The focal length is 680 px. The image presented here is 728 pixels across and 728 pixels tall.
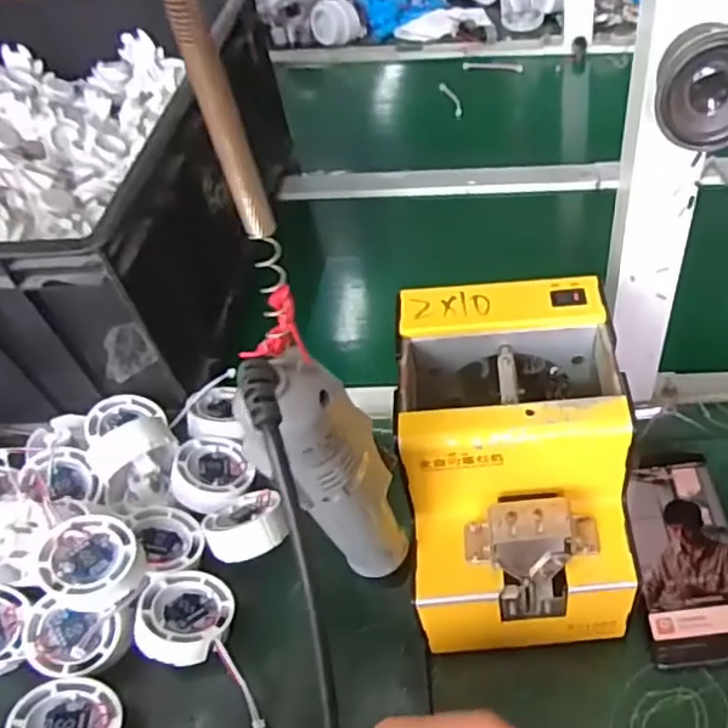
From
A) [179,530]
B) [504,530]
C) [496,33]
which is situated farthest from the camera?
[496,33]

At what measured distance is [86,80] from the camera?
845 mm

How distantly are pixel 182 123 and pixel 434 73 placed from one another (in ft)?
1.92

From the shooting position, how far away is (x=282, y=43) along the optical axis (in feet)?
3.65

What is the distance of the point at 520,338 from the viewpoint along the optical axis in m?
0.41

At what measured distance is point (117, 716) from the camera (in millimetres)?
407

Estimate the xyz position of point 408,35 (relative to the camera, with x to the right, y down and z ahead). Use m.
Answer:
(0.083, -0.470, 1.087)

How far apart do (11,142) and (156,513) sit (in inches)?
17.91

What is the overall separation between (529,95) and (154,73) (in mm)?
564

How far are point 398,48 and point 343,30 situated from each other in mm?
78

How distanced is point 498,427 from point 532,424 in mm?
18

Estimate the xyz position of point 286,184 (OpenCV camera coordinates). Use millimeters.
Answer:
(-72, -191, 830)

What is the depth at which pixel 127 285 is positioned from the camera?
50.9cm

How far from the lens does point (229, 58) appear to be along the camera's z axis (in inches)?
28.56

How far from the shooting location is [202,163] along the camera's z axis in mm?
646

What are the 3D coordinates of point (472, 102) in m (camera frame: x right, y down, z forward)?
(0.178, -0.386, 1.085)

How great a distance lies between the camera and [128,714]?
16.27 inches

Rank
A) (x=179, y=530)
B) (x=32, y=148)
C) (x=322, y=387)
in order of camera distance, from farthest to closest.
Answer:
(x=32, y=148) → (x=179, y=530) → (x=322, y=387)

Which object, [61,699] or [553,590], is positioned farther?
[61,699]

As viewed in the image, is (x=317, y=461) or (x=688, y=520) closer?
(x=317, y=461)

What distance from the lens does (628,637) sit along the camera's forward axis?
0.38m
